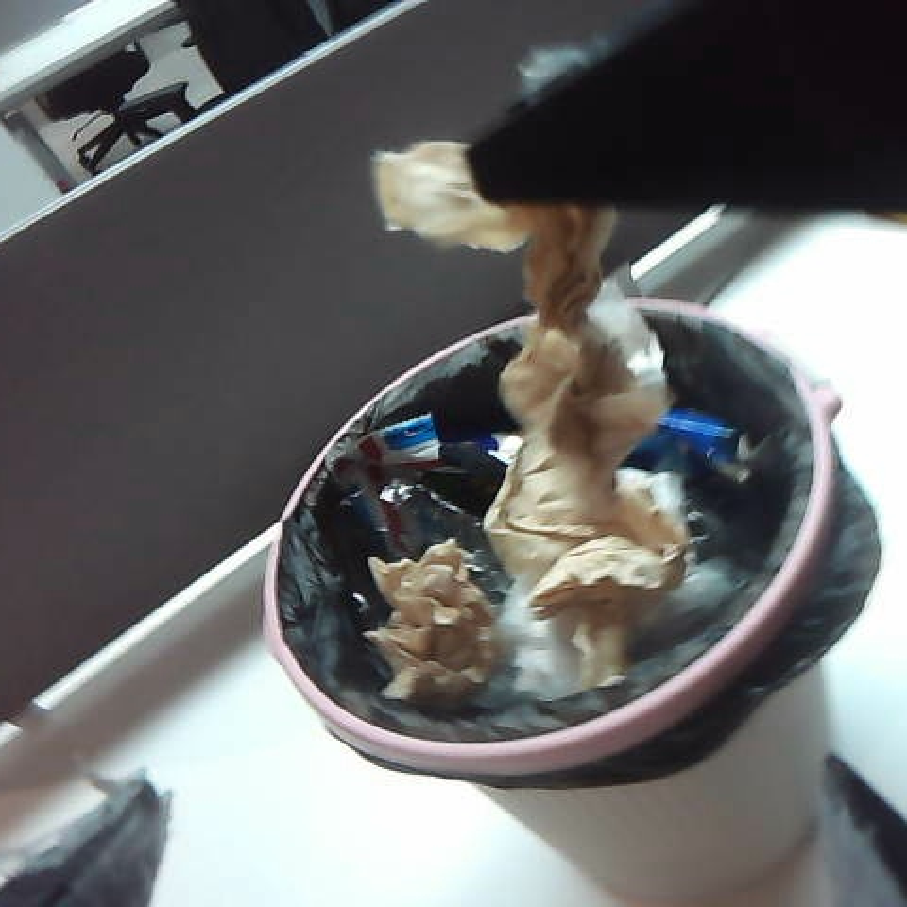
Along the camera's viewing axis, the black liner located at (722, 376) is 15.6 in out.
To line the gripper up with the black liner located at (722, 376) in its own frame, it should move 3.1 in right and 3.2 in down.
